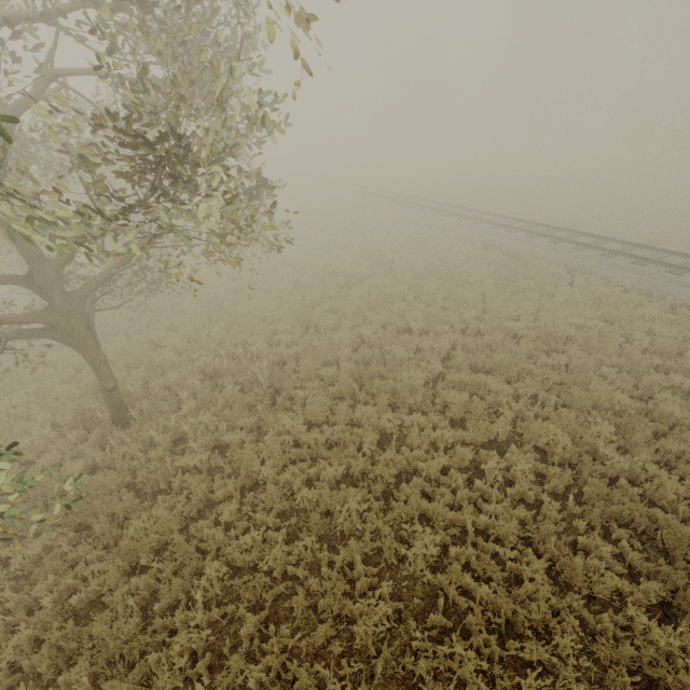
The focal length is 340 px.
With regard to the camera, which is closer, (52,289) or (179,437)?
(52,289)

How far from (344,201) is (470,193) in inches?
407

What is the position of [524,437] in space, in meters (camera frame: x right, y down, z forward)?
(3.99, 2.05, 7.68)

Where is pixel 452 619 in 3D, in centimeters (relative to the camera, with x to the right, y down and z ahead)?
(161, 412, 518)

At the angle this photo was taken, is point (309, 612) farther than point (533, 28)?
No

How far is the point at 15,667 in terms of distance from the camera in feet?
16.2

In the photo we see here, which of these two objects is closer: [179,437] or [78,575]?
[78,575]

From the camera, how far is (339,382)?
30.5 ft

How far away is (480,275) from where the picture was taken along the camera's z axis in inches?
578

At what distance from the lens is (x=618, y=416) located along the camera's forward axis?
750 cm

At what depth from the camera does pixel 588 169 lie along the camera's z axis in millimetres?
34156

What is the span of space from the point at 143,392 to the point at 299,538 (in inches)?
224

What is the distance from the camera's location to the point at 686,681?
4.15 metres

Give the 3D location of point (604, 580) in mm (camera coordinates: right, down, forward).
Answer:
(3905, 3547, 5195)

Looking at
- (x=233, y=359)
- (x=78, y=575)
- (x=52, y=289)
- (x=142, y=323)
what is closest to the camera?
(x=78, y=575)

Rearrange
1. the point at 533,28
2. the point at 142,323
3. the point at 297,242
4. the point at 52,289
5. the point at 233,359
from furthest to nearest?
the point at 533,28 → the point at 297,242 → the point at 142,323 → the point at 233,359 → the point at 52,289

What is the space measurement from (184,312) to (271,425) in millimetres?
7328

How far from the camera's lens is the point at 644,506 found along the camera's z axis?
6.00 meters

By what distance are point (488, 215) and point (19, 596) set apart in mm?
24558
